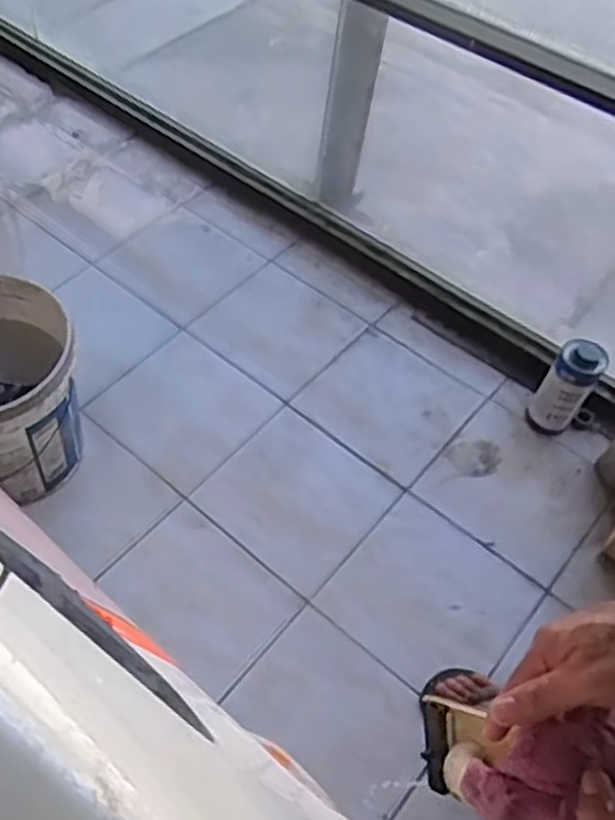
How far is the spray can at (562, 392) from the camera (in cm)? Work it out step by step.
Edges: (593, 342), (539, 431)
True size ≈ 20.0 cm
Apparent size = √((593 - 539)² + (431 - 342)²) = 104 px
Focal length ≈ 750 px
Depth = focal length × true size / apparent size = 750 × 20.0 / 104 = 144.2 cm
